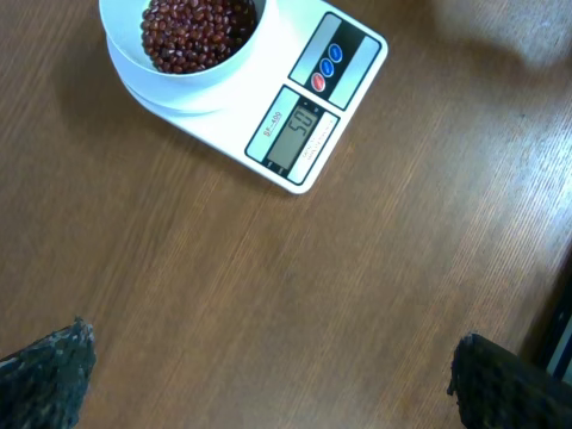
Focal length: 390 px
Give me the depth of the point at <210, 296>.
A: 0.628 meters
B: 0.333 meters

B

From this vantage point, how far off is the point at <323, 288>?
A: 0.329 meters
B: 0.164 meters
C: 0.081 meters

A

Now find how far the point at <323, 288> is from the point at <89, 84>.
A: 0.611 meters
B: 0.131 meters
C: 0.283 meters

C

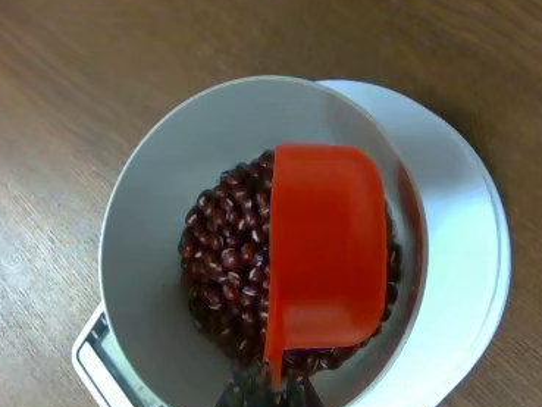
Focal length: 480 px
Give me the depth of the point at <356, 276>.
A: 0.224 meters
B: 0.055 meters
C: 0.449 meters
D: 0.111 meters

D

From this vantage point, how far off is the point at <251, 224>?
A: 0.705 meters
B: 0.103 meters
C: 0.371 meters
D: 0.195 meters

D

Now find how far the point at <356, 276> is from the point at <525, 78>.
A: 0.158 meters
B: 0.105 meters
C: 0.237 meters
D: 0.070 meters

A

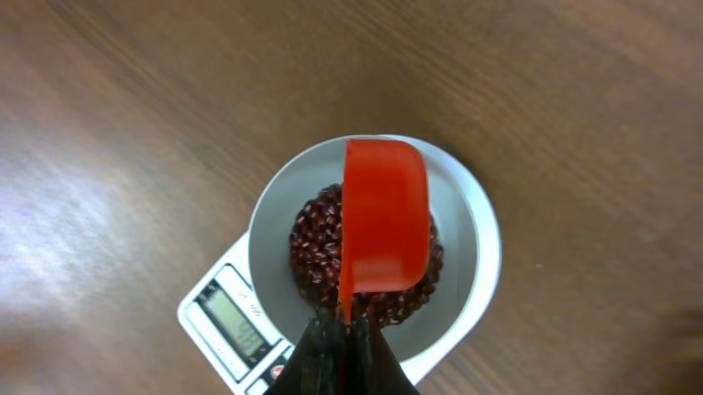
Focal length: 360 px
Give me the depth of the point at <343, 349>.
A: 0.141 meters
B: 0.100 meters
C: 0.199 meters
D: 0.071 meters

D

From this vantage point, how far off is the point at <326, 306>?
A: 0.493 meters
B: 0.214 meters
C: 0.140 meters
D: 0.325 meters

B

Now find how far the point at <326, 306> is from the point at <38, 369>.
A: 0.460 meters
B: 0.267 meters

B

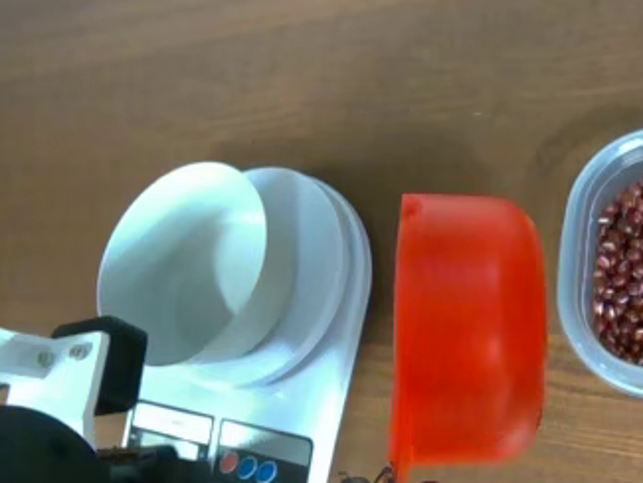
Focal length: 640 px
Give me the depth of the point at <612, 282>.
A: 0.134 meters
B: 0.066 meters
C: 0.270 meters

C

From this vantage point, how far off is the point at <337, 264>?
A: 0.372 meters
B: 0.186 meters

A

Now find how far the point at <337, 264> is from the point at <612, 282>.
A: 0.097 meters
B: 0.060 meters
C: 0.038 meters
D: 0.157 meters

D

